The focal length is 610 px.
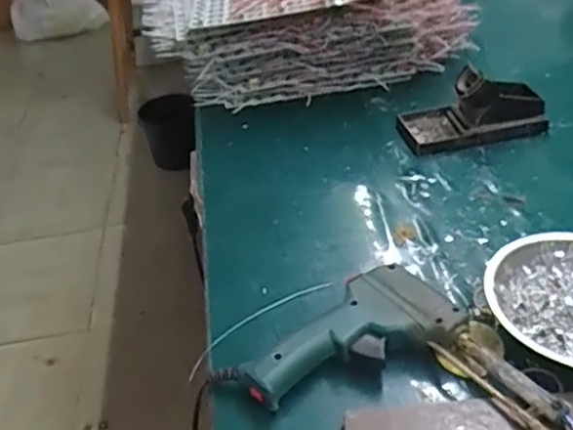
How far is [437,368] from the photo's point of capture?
0.42 metres

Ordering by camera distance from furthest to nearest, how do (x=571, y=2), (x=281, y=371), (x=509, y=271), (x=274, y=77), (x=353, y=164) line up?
1. (x=571, y=2)
2. (x=274, y=77)
3. (x=353, y=164)
4. (x=509, y=271)
5. (x=281, y=371)

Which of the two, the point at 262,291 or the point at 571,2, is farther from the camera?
the point at 571,2

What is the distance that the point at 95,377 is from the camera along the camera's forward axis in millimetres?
1330

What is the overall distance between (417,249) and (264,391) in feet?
0.62

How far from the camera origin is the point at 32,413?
4.305 feet

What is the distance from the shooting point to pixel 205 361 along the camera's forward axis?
45.0cm

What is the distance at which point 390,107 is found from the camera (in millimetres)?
706

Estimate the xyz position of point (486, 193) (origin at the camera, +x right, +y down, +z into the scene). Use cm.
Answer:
(18.7, -2.0, 57.2)

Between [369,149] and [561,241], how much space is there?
234mm

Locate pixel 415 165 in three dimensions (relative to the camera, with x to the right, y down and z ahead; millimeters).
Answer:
(130, -50, 617)

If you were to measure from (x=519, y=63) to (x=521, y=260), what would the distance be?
2.697 feet

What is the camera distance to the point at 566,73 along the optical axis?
1.17 meters

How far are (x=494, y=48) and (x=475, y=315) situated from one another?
0.85m

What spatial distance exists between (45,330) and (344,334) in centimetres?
124.4

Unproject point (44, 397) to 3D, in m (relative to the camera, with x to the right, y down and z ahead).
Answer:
(-0.534, 0.402, 1.352)

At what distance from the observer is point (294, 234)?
0.54 m

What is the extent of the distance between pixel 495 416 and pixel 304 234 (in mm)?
226

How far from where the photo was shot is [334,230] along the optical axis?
0.55 metres

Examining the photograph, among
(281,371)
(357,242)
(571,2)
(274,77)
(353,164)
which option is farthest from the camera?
(571,2)

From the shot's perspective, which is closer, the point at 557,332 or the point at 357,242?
the point at 557,332

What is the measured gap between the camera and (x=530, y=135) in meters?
0.64
